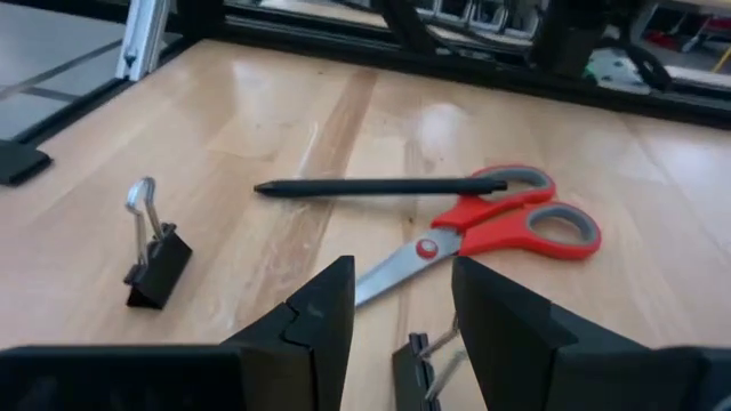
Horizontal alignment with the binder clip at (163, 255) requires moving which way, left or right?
Left.

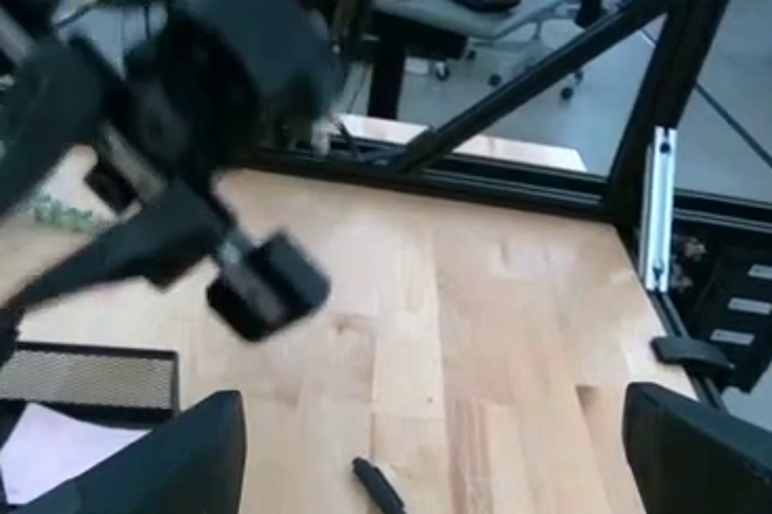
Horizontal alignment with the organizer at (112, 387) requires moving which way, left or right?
Left.

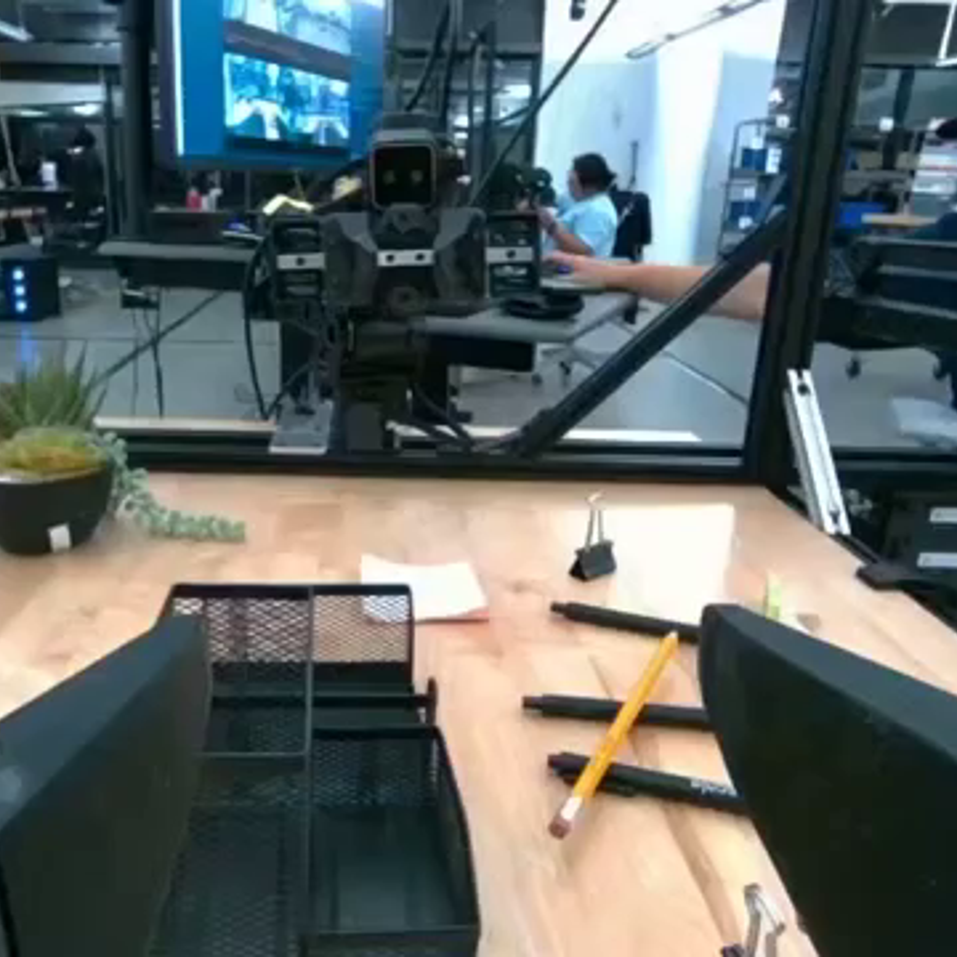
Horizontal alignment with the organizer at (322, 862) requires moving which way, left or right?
Left.

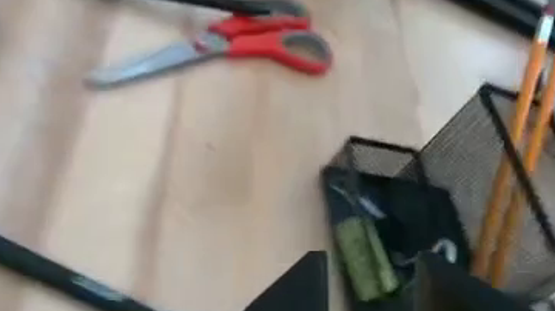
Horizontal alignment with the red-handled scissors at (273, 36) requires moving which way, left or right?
Left.

